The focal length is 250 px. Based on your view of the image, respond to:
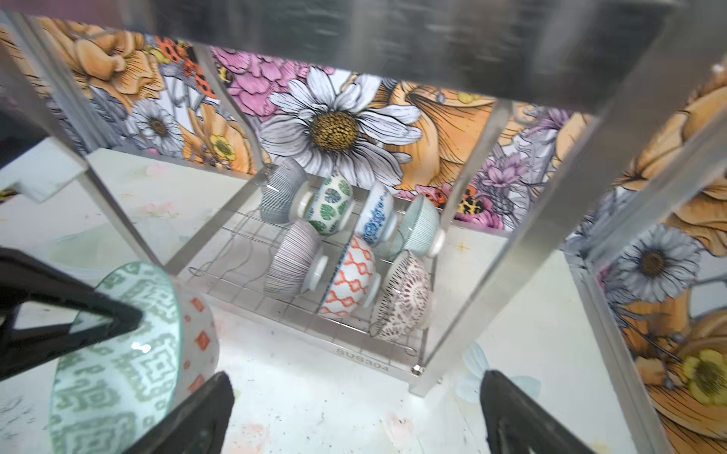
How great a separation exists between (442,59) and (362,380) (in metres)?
0.34

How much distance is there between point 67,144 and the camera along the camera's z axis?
0.15 meters

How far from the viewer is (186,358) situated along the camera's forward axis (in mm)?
160

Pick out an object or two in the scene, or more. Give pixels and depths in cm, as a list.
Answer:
- held bowl [117, 353]: 19.5 cm

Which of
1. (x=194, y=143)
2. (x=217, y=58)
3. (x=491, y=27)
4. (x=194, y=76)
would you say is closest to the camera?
(x=491, y=27)

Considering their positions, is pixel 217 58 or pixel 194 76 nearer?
pixel 217 58

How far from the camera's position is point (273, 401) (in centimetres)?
31.6

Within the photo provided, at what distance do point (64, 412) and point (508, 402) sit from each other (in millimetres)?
275

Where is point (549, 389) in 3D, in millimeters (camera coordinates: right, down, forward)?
(264, 189, 345)

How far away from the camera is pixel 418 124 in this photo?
0.46m

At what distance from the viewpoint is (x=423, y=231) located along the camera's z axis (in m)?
0.36

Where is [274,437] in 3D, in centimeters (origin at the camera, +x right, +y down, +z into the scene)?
(-9.4, 21.3, 29.3)

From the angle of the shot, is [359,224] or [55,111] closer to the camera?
[359,224]

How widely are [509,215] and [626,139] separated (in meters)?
0.50

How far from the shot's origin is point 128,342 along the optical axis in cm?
19.8

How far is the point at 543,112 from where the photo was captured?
401mm

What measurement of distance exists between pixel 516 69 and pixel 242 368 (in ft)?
1.28

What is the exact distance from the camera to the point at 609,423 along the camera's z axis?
1.061 ft
